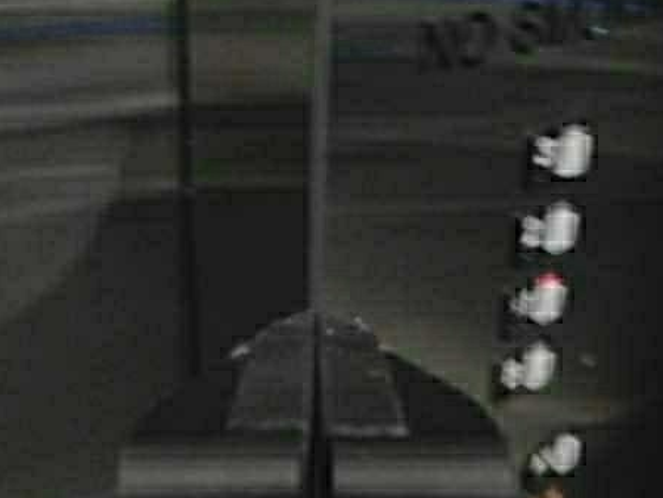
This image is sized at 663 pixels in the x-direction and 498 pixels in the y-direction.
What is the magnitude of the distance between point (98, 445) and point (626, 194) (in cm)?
29.3

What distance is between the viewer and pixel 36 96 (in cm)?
36.2

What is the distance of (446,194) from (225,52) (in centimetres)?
10.7

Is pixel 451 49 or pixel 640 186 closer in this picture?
pixel 451 49

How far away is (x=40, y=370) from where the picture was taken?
0.400 meters

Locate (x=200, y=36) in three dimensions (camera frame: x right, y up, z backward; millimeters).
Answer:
(-50, 81, -377)

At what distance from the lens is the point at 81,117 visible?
376mm

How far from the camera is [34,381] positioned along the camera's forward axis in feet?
1.312

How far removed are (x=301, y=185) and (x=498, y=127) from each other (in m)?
0.103

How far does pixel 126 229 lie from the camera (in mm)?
404

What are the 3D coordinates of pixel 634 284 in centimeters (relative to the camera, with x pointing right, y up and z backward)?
(17.1, -2.0, -55.5)

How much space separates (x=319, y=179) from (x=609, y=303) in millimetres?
255

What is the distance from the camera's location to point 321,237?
0.361 meters

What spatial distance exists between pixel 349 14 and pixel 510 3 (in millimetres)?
88

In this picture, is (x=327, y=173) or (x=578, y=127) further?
(x=578, y=127)

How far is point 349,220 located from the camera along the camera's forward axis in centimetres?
37.2

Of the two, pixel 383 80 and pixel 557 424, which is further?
pixel 557 424

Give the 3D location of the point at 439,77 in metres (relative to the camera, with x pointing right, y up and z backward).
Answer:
(0.041, 0.065, -0.378)

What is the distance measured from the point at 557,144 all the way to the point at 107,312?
21.3 cm

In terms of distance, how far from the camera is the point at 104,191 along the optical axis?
392 mm

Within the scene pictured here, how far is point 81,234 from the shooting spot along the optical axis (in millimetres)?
391
